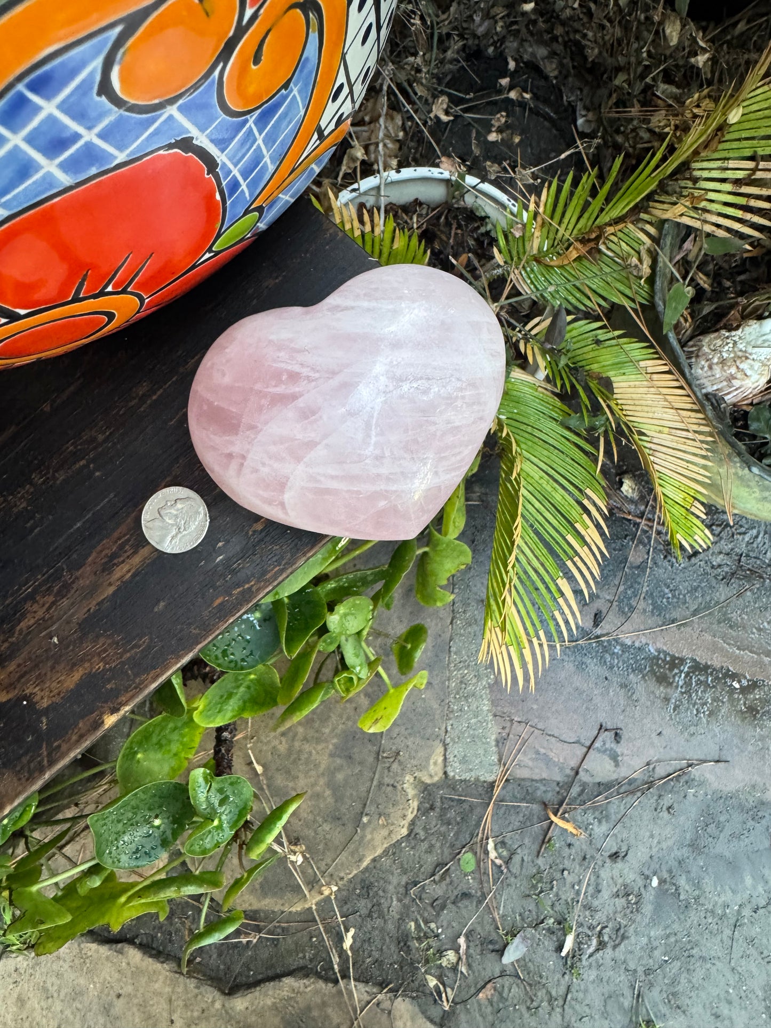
> Which lies at the greater depth: the thin twig near (x=569, y=791) or the white ceramic rim near (x=418, y=176)?
the thin twig
> How far are the sago palm leaf near (x=539, y=530) and the pink polished crystal near (x=351, y=403) from each other (inches)? Roughly is fine.
approximately 6 inches
> The sago palm leaf near (x=539, y=530) is how far from the camera (inches)? Roughly is fine.
approximately 16 inches
> How far is the pink polished crystal near (x=351, y=403) from where the picture was taken (inches)? Roughly is fine.
approximately 11 inches
> From where this photo was taken, how far away is the spot at pixel (x=71, y=547) (inches)? Roughly is fine.
approximately 13 inches
